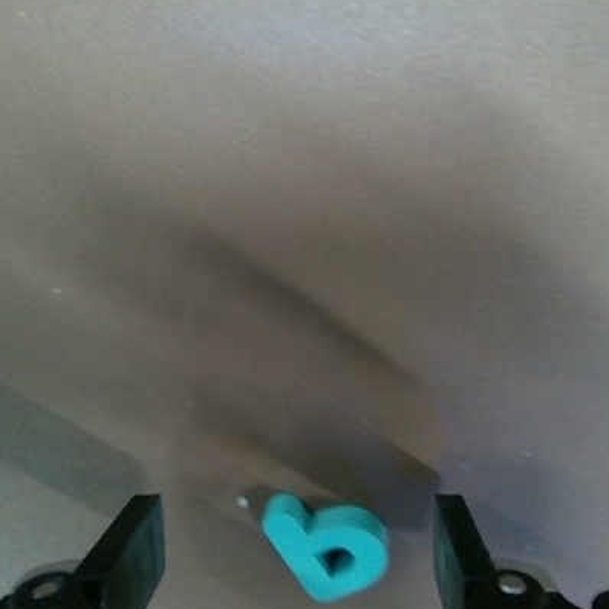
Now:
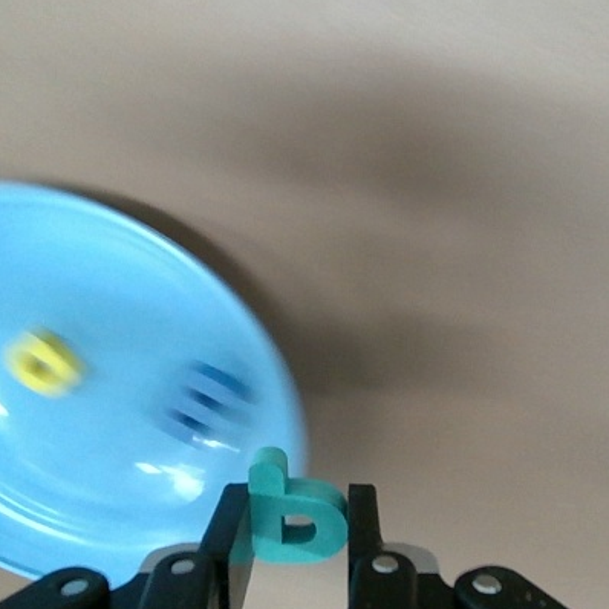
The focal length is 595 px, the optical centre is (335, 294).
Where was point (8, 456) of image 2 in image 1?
out of view
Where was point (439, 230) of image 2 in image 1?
out of view
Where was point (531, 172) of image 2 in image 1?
out of view
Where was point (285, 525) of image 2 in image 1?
moved
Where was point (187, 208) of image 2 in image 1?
out of view
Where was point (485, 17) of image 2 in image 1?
out of view
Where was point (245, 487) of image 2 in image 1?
on the gripper
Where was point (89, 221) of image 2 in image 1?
out of view
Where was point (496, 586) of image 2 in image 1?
on the gripper
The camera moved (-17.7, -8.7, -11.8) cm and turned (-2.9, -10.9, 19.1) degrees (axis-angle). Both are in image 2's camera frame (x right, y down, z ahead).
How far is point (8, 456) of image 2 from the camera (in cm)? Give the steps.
Match in image 1: out of view, so can't triangulate
Depth by eye ≈ 27.6 cm
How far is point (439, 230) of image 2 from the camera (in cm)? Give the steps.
Match in image 1: out of view, so can't triangulate
Depth by eye ≈ 22.4 cm
